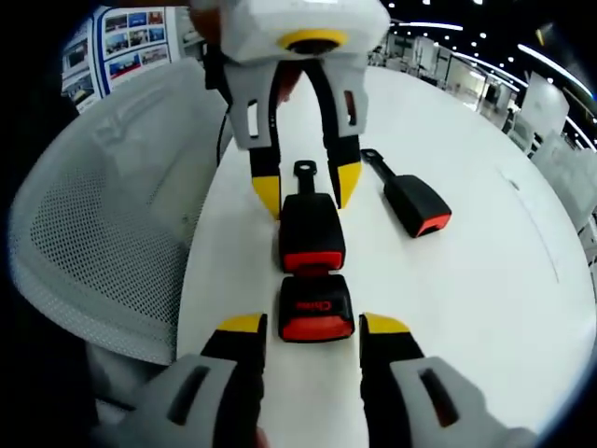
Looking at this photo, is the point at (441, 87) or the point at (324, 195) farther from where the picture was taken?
point at (441, 87)
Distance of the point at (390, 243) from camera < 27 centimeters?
yes
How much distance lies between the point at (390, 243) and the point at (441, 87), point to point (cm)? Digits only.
571.9
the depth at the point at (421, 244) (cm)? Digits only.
17.7
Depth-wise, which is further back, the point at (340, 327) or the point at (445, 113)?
point at (445, 113)
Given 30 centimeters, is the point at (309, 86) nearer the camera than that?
no
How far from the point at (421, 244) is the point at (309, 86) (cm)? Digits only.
62.3
